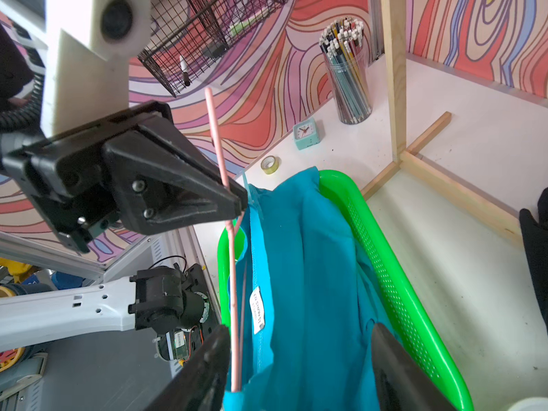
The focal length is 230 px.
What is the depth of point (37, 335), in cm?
30.2
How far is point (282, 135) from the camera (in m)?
0.710
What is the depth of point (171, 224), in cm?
16.1
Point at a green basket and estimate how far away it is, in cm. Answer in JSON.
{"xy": [412, 323], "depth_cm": 27.7}
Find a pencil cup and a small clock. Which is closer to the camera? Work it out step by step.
Pencil cup: at (352, 103), depth ≈ 52.5 cm
Small clock: at (304, 132), depth ≈ 58.3 cm
Compare the depths: 52.5 < 58.3
Closer to the camera: pencil cup
